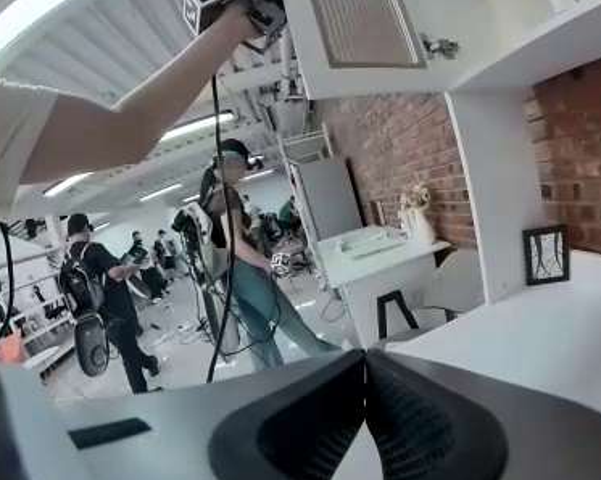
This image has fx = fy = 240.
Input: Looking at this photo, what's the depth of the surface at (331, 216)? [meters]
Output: About 2.612 m
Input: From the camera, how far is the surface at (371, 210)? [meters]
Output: About 2.291 m
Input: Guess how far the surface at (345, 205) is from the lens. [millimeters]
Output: About 2606 mm
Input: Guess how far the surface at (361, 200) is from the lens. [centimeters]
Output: About 253.2 cm
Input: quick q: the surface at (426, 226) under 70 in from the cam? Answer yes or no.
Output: Yes
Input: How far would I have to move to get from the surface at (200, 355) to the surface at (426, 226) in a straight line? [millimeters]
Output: About 2676 mm
